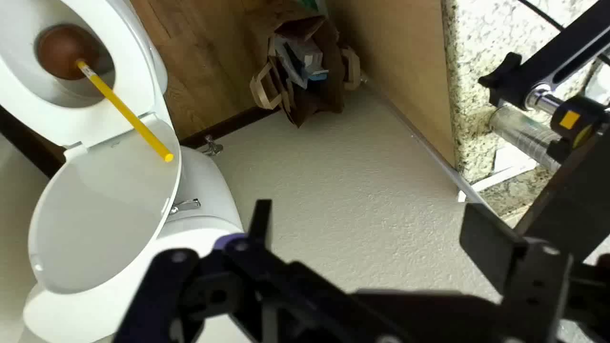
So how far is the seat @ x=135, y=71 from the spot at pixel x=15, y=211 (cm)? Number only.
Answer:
66.2
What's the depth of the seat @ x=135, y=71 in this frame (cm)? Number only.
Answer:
84.6
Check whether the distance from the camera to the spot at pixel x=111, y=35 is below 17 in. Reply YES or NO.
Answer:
NO
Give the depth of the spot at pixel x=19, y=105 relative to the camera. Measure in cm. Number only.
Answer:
82.2
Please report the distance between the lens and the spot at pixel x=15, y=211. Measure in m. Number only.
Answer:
1.091
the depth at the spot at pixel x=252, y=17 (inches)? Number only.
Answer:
42.9
